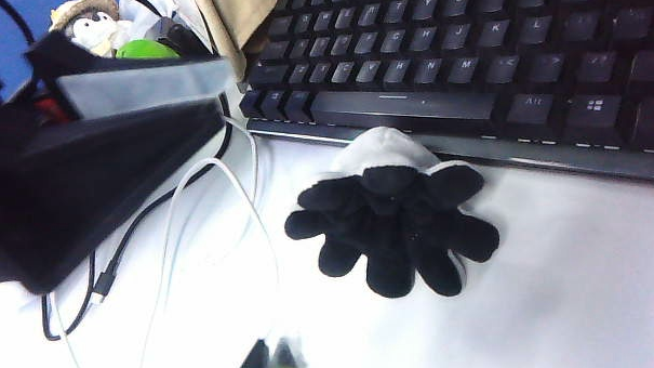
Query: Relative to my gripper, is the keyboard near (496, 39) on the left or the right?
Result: right
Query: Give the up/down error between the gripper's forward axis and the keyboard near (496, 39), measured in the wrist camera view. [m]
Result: up: 0.007
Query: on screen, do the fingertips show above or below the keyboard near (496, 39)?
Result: Below.
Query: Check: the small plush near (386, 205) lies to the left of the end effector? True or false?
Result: False.
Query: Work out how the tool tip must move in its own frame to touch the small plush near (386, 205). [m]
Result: right: 0.037 / down: 0.049 / forward: 0.108
